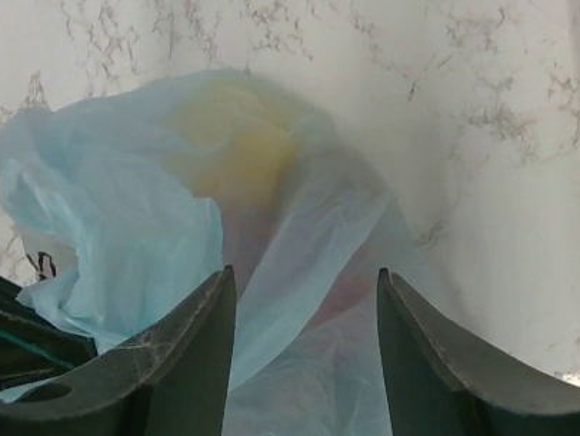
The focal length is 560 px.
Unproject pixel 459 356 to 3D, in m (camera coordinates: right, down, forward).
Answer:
(0.027, 0.022, 0.088)

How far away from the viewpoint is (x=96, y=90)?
1.653 ft

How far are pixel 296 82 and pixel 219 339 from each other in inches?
12.93

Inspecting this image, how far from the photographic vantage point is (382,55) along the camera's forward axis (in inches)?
15.82

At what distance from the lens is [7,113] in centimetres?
54.3

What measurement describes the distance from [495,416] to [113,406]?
0.043 meters

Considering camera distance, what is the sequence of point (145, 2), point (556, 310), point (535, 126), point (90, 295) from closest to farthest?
1. point (90, 295)
2. point (556, 310)
3. point (535, 126)
4. point (145, 2)

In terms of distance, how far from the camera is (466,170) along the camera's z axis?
36.3cm

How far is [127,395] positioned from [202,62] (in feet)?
1.389

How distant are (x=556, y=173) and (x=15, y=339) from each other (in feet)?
1.005

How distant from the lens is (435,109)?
379mm

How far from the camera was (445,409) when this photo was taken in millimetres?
77

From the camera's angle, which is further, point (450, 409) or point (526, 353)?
point (526, 353)

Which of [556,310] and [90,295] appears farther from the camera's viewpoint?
[556,310]

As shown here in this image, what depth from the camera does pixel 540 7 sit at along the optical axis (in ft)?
1.189

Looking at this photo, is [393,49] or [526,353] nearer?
[526,353]

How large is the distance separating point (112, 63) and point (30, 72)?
0.323 feet

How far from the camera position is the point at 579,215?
33.1cm

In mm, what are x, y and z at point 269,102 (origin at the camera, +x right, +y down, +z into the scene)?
(-15, -86, 415)

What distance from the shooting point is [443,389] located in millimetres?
78

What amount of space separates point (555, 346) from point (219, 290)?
267mm

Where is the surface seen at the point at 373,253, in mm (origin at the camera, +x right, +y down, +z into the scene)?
(55, 23, 363)

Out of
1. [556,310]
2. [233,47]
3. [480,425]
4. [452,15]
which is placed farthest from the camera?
[233,47]
